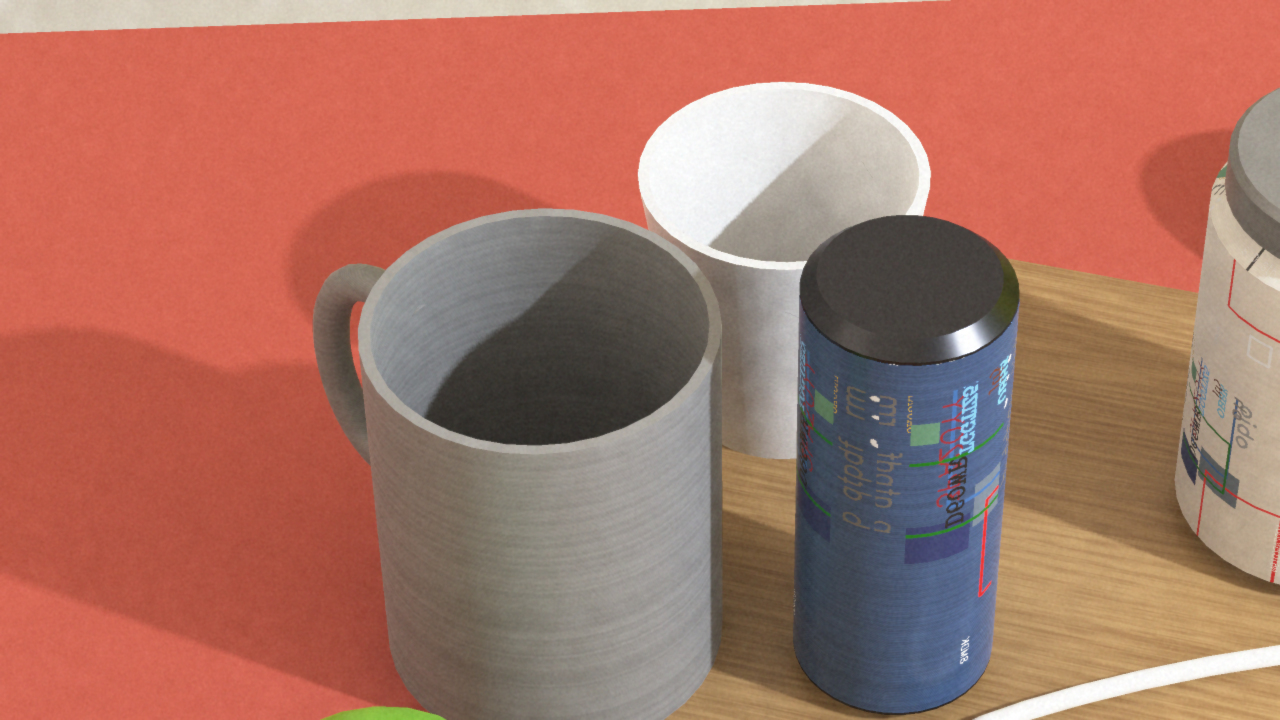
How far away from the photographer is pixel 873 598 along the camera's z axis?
2.767ft

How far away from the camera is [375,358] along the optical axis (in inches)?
33.11

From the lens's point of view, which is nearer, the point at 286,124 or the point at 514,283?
the point at 514,283

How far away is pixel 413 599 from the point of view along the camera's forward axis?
0.854 m

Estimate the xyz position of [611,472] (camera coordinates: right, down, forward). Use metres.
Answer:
(-0.007, 0.027, 0.806)

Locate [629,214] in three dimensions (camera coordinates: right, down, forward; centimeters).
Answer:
(-0.3, -4.5, 102.8)

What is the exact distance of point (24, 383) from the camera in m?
0.978

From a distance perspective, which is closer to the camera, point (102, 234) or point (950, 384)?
point (950, 384)

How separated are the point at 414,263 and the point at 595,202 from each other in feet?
0.618

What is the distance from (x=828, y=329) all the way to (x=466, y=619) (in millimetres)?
125

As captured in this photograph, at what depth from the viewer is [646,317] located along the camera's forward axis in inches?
34.33

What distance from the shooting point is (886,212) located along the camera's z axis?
0.941 metres

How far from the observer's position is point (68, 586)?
91.8 cm

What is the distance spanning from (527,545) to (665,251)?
87 mm

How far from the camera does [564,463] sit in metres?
0.799

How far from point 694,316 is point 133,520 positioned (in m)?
0.187

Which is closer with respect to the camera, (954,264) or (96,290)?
(954,264)

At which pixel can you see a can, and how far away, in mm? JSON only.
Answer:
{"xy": [901, 460], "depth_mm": 809}

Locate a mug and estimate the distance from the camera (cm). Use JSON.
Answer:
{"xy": [542, 529], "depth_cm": 81.4}
